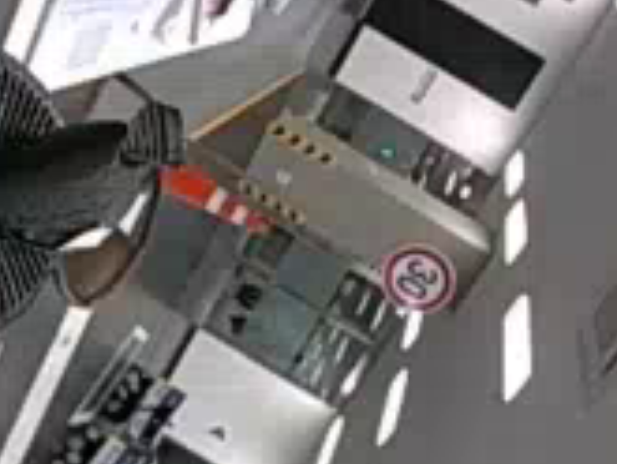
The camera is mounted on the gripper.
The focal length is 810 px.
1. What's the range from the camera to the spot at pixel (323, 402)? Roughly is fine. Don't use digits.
One thousand eighty-nine centimetres
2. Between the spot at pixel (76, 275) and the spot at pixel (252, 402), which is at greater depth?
The spot at pixel (252, 402)
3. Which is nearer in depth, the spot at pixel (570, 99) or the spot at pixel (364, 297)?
The spot at pixel (570, 99)
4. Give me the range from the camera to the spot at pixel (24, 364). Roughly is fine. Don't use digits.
Five hundred fourteen centimetres
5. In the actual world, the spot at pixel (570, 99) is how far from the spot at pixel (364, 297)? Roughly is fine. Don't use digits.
Three hundred seventy-four centimetres
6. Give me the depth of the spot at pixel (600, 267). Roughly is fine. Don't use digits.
Four hundred ninety-five centimetres
